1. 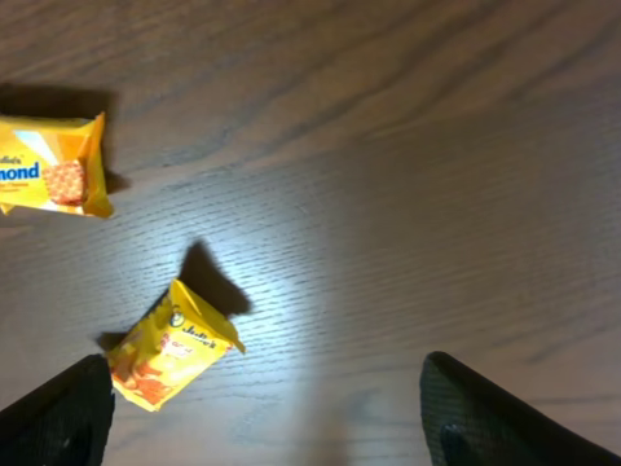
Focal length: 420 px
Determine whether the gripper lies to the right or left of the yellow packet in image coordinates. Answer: right
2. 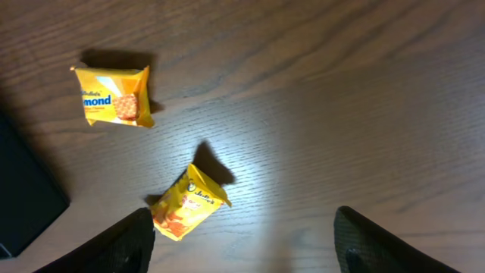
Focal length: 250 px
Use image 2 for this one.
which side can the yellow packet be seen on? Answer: left
